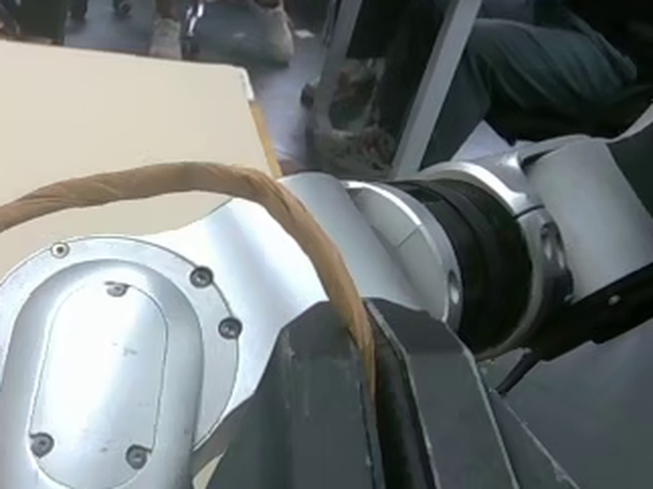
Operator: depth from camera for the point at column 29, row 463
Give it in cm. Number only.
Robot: 14.7
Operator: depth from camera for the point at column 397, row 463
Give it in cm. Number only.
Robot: 7.0
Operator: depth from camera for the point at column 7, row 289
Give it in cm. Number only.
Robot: 17.9
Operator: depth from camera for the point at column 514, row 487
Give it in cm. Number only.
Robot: 6.6
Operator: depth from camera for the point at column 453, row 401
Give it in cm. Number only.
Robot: 7.3
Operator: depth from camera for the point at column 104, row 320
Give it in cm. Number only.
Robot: 16.6
